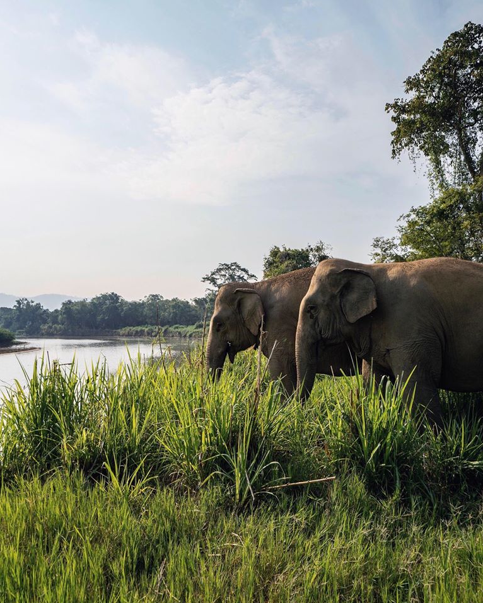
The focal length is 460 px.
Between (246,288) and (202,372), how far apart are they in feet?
11.1

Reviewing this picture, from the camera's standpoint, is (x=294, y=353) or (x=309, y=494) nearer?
(x=309, y=494)

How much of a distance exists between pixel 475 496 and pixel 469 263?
247cm

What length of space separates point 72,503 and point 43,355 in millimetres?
1898

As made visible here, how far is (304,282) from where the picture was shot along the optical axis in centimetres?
711

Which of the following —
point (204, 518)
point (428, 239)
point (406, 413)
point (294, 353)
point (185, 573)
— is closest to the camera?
point (185, 573)

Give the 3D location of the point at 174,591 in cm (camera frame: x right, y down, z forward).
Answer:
(-35, 149, 238)

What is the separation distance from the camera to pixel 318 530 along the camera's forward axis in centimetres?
298

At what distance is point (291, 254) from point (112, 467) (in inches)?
1109

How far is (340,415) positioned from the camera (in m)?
3.83

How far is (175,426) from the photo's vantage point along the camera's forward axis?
3.97 metres

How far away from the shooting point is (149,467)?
394 centimetres

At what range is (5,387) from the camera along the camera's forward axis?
459 centimetres

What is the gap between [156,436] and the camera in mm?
3987

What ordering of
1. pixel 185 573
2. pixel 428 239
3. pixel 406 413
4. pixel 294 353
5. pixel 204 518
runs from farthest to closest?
pixel 428 239 > pixel 294 353 > pixel 406 413 > pixel 204 518 > pixel 185 573

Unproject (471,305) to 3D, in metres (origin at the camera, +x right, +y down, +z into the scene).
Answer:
(2.34, 0.04, 4.71)

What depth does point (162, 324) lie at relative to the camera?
77.4 metres

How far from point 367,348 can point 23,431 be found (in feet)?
12.1

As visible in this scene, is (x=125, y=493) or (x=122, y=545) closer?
(x=122, y=545)

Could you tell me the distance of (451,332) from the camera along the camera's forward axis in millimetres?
4828

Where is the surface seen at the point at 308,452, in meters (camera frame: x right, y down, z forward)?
(0.55, 1.25, 3.83)

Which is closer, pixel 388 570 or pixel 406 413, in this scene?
pixel 388 570

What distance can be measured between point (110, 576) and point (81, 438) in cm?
166
